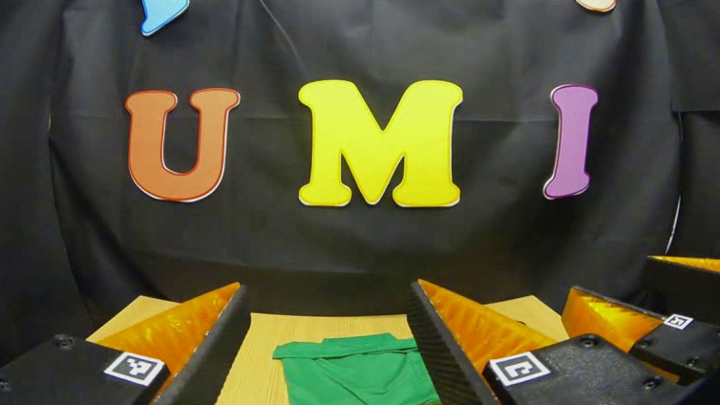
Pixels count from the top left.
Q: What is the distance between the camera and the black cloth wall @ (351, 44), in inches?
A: 20.8
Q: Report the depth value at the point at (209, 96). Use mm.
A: 538
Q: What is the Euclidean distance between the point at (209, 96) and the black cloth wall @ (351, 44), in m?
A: 0.320
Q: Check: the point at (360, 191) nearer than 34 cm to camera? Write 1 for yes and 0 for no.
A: 0
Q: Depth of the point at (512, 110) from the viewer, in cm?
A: 58.1
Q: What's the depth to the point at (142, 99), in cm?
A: 52.2
